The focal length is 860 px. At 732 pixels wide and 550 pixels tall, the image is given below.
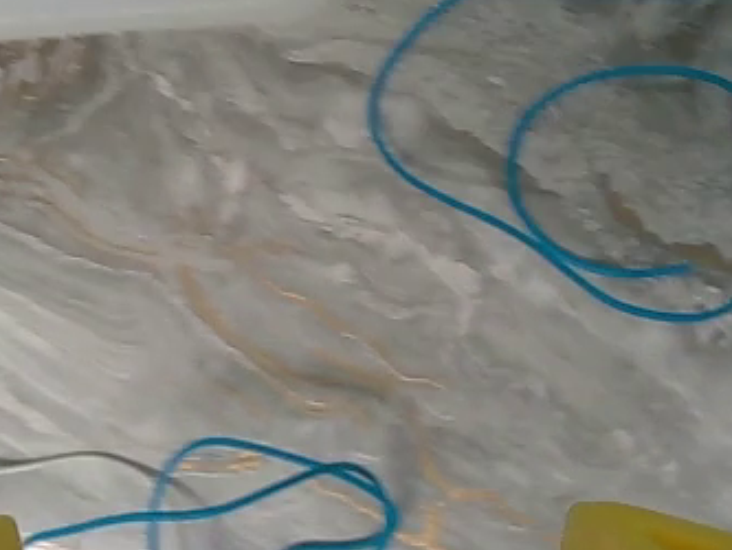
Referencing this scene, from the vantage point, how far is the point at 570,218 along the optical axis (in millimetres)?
200

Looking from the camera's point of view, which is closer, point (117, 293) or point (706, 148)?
point (706, 148)

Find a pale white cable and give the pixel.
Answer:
(16,467)

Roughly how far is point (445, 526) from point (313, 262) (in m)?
0.069

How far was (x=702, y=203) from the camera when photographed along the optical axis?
19.5 centimetres

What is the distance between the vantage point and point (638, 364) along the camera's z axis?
19.8 centimetres

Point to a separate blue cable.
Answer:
(515, 168)

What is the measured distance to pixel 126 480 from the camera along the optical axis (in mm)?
221

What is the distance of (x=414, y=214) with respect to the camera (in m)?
0.207

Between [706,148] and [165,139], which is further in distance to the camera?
[165,139]

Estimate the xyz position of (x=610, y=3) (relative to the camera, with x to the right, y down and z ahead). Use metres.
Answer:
(0.055, -0.062, 0.198)

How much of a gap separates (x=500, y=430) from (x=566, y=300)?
0.110 ft

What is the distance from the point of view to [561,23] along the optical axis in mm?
200

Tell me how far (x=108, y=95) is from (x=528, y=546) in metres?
0.153

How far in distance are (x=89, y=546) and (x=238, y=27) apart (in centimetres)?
14.1

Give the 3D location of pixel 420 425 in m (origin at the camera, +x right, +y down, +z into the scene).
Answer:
(0.013, 0.035, 0.207)

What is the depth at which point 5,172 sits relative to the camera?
0.227 m

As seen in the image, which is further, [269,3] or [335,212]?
[335,212]

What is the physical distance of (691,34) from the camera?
195 mm
